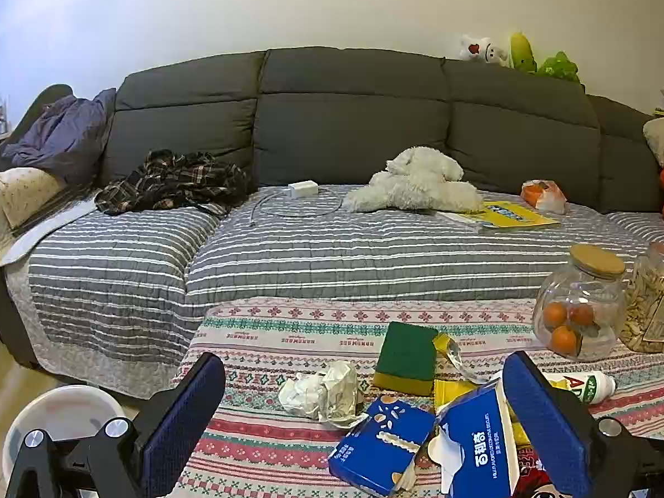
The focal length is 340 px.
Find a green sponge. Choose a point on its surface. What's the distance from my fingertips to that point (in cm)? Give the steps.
Where the fingertips would meet: at (365, 351), depth ≈ 13.1 cm
Green sponge: at (406, 356), depth ≈ 35.1 cm
Ahead = object depth - fingertip depth = 35.1 - 13.1 = 22.0 cm
Right of the fingertips ≈ 4.3 cm
Down from the fingertips ≈ 6.5 cm
Distance = √(ahead² + right² + down²) = √(22.0² + 4.3² + 6.5²) = 23.3 cm
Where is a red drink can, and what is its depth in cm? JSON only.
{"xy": [541, 490], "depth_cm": 18.9}
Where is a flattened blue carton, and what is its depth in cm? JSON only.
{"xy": [379, 445], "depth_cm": 25.4}
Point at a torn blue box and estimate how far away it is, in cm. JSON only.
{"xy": [477, 457], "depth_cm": 21.6}
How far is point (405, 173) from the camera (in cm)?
67.9
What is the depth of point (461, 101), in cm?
95.9
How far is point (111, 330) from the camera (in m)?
0.489
